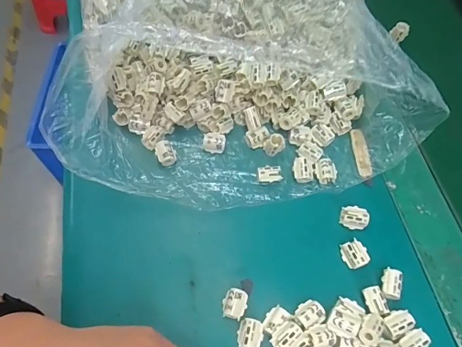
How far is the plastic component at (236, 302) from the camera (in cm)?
28.4
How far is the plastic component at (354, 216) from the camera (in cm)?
31.3
